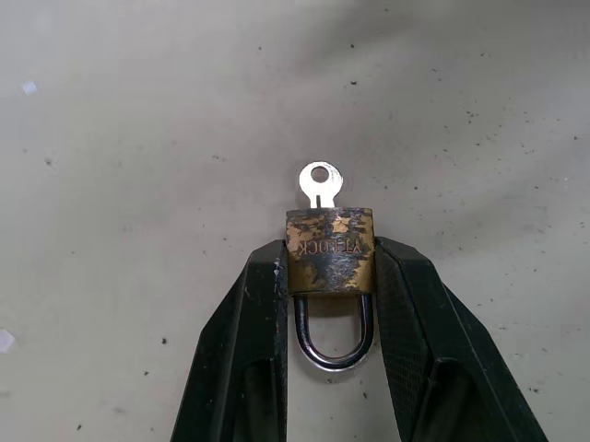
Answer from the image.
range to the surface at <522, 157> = 11 cm
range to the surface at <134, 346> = 10 cm
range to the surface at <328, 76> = 12 cm
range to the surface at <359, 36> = 13 cm
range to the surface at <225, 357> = 6 cm
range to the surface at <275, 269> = 8 cm
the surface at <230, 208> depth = 11 cm
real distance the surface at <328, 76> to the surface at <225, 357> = 10 cm
